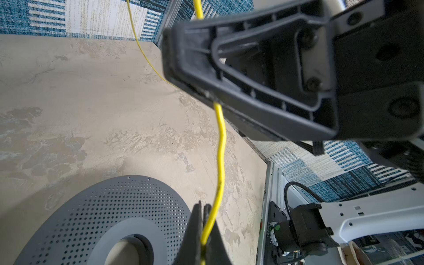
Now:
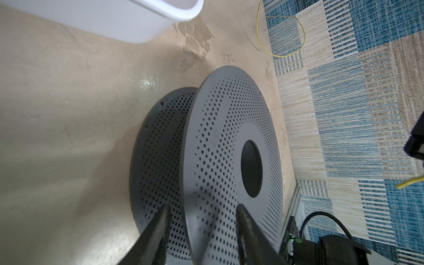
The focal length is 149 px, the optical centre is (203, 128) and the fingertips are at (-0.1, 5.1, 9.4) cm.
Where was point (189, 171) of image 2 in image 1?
out of view
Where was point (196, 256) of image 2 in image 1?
out of view
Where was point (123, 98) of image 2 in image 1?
out of view
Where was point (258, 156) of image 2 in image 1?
[144, 244]
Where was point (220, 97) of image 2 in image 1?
[46, 250]
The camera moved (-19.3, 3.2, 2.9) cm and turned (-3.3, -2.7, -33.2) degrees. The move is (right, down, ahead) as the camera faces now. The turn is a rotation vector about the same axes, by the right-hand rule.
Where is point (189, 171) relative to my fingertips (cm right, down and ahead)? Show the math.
In image 1: out of view, so can't triangulate
Depth by eye ≈ 8.5 cm
Right of the camera ≈ -0.8 cm
Down from the camera ≈ 2.3 cm
Offset = (right, down, depth) - fingertips = (-0.8, 2.3, 8.5) - (-0.1, 5.1, 9.4) = (-0.7, -2.8, -0.9) cm
Would closing now pinch that exact spot? no
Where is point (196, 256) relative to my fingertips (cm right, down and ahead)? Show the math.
In image 1: out of view, so can't triangulate
Depth by eye ≈ 8.0 cm
Right of the camera ≈ -0.4 cm
Down from the camera ≈ 6.5 cm
Offset = (right, down, depth) - fingertips = (-0.4, 6.5, 8.0) - (-0.1, 5.1, 9.4) = (-0.3, 1.4, -1.4) cm
Would closing now pinch that exact spot? yes
